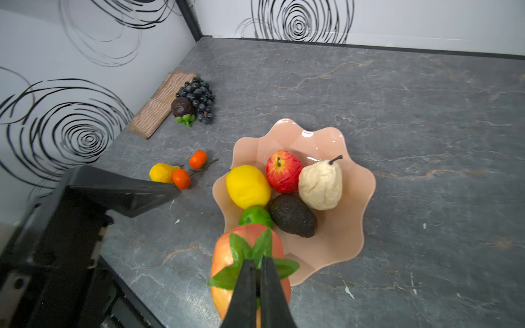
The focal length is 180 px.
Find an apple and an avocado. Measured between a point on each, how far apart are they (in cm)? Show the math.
Apple: pixel (285, 166), depth ≈ 29.9 cm
Avocado: pixel (294, 217), depth ≈ 27.4 cm
Difference across the image ≈ 7.1 cm
Depth difference = 29.9 − 27.4 = 2.5 cm
Straight-line distance = √(difference across the image² + depth difference²) = √(7.1² + 2.5²) = 7.5 cm
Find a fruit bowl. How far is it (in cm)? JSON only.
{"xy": [334, 245], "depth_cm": 26.1}
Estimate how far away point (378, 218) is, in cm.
30.1
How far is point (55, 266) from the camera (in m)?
0.126
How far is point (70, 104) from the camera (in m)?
0.512
